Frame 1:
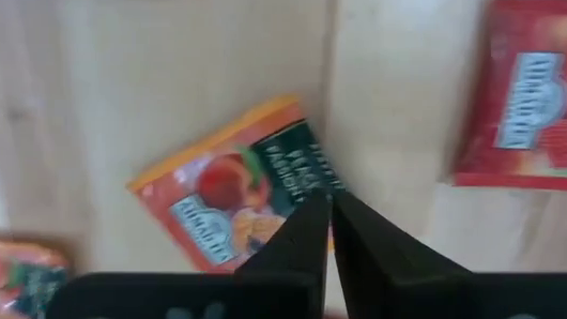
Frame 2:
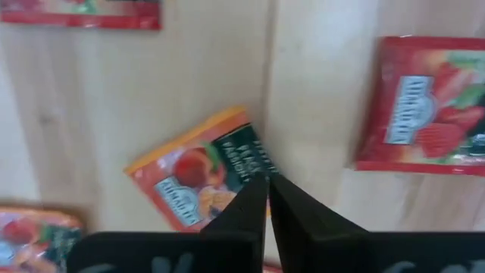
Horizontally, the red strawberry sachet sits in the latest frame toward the right.
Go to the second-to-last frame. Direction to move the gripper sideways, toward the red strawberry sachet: right.
